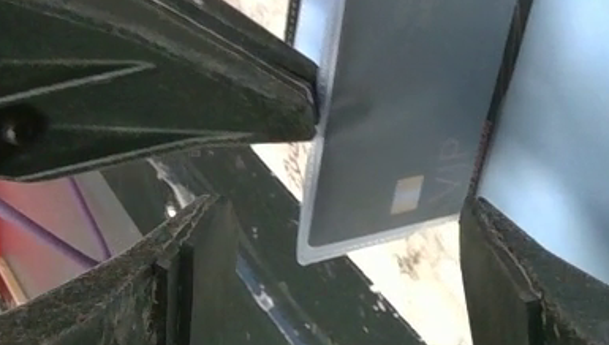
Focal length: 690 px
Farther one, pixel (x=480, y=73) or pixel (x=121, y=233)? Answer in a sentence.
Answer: That's pixel (x=121, y=233).
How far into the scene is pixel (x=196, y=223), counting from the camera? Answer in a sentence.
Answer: That's 12.5 cm.
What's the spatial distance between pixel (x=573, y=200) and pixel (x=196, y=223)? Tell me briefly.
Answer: About 9.1 cm, straight-line.
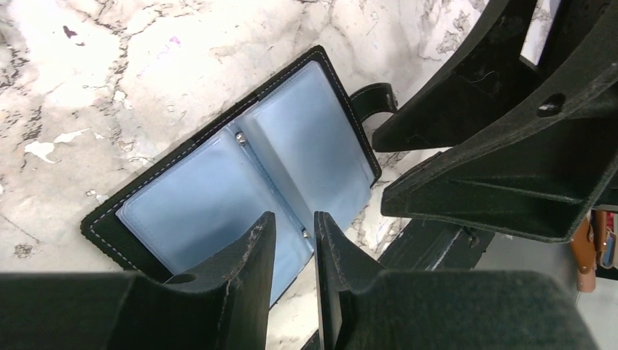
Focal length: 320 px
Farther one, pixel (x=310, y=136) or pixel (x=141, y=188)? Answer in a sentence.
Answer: That's pixel (x=310, y=136).
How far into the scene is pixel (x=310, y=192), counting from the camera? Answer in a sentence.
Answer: That's 19.0 cm.
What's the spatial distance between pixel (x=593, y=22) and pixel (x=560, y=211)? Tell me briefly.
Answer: About 7.5 cm, straight-line.
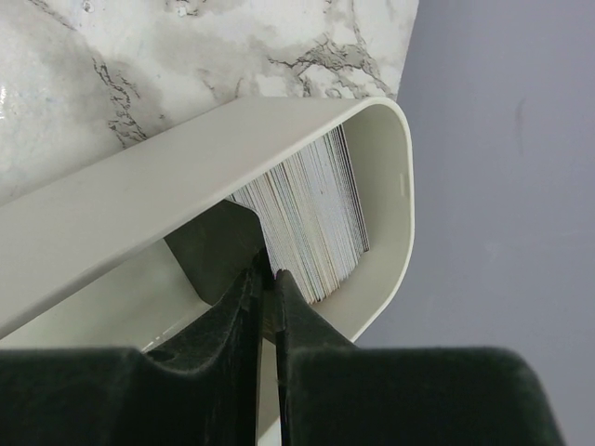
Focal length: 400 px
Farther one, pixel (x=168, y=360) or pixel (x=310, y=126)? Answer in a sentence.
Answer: That's pixel (x=310, y=126).
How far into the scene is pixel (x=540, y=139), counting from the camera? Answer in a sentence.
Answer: That's 27.8 cm.
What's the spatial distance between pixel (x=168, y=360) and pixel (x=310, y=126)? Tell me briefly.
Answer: About 9.1 cm, straight-line.
